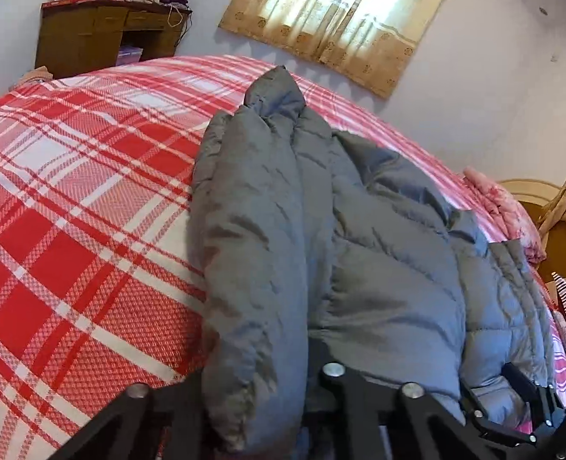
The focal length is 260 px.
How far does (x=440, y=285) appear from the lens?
138 mm

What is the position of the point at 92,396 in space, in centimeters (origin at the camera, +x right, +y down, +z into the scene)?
(-8.4, 7.1, 7.4)

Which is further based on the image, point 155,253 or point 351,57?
point 351,57

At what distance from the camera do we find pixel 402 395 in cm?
6.2

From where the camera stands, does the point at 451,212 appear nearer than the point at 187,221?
No

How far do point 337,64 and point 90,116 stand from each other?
81.98 inches

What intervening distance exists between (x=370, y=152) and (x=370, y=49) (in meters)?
2.087

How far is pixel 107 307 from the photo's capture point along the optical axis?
10.7 cm

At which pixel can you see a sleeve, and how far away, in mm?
(253, 255), 91 mm

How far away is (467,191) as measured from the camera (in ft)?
3.288

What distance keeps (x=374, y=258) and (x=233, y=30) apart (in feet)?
7.608

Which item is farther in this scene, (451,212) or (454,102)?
(454,102)

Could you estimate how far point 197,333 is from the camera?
0.124m

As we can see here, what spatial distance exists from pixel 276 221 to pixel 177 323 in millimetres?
75

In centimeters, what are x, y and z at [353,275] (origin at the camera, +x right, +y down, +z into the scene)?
(3.4, 2.1, 12.2)

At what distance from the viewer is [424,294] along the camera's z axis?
0.405 ft

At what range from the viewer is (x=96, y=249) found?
0.406 ft

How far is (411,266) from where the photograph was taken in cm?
14.1
